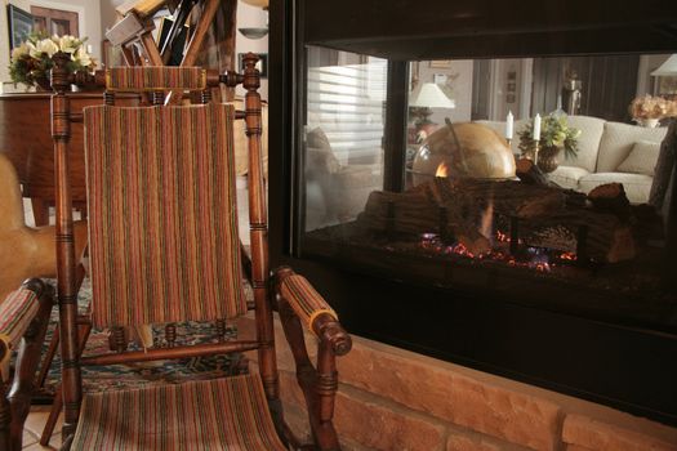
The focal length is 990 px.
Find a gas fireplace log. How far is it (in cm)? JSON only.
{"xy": [491, 204], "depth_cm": 239.8}
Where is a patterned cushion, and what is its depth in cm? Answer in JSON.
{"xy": [163, 215], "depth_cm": 230.0}
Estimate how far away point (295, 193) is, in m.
2.688
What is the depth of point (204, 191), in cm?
231.8
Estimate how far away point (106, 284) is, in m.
2.268
